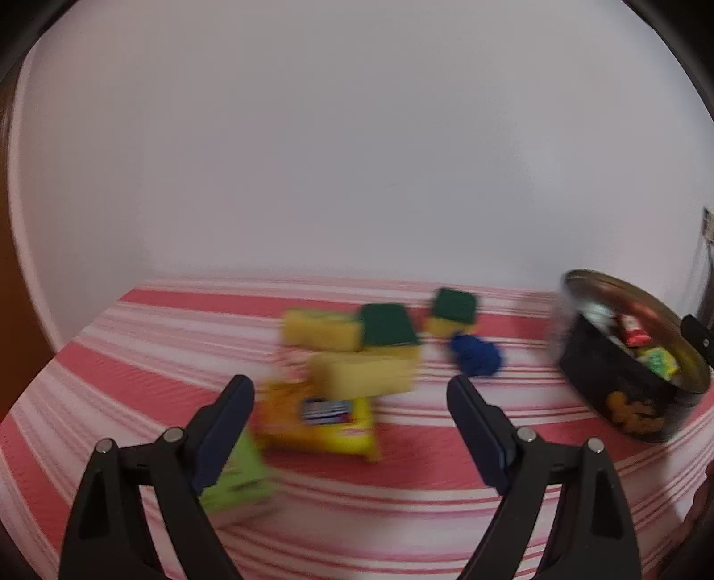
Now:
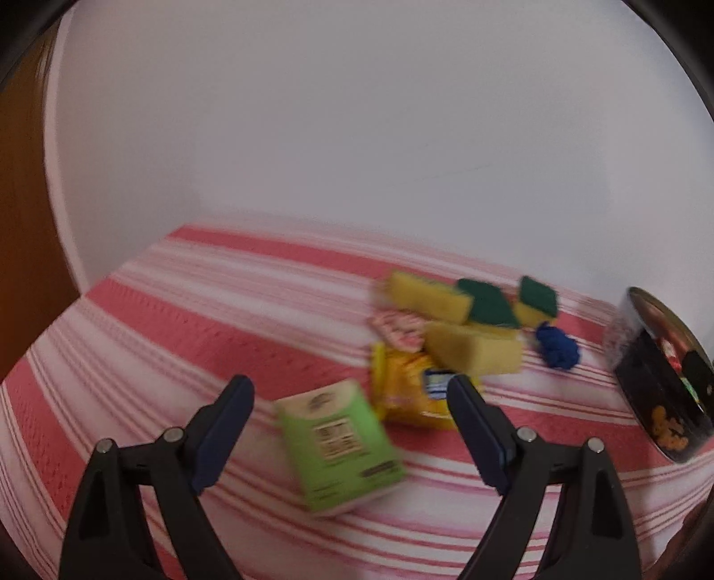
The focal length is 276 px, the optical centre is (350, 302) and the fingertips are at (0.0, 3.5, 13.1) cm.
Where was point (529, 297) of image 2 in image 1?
[443, 309]
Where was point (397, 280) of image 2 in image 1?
[287, 319]
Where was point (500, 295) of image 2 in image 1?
[404, 313]
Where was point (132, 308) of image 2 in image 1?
[91, 366]
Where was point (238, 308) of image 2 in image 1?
[170, 360]
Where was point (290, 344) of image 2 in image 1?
[207, 387]
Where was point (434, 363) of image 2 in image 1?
[315, 392]
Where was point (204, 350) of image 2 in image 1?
[142, 397]
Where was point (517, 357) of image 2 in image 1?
[407, 374]
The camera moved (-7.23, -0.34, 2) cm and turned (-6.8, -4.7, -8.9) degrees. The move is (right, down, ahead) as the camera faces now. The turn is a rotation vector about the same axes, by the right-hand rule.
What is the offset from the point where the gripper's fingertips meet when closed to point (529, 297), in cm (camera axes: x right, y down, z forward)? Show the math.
Match in image 1: (443, 309)
Lens distortion: too large to triangulate
Depth by eye ≈ 24.5 cm
Right of the camera ≈ 18.8 cm
Down from the camera ≈ -0.5 cm
Offset = (right, down, depth) - fingertips = (18.8, -0.5, 24.5) - (0.0, 3.5, 13.1) = (18.8, -4.0, 11.4) cm
Is that point where the fingertips would close? no
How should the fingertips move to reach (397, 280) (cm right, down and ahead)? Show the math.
Match in image 1: (287, 319)
Lens distortion: small
With the camera's turn undone = (287, 319) rotated by (6.8, 4.7, 8.9) degrees = (311, 278)
Shift in x = 311 - 397 = -86 px
Pixels from centre = 311 - 350 = -39 px
Depth = (focal length * move right - pixels from centre * move ahead) / shift = (276 * (-7.23) - (-39) * 2) / (-86) = (-1995.48 - (-78)) / (-86) = -1917.48 / (-86) = 22.3 cm
Right of the camera = (x - centre x) * depth / focal length = (397 - 350) * 22.3 / 276 = 3.8 cm
Down from the camera = (y - centre y) * depth / focal length = (280 - 302) * 22.3 / 276 = -1.8 cm
Offset = (right, down, depth) - fingertips = (3.8, -1.8, 22.3) - (0.0, 3.5, 13.1) = (3.8, -5.3, 9.2) cm
Is that point where the fingertips would close? no
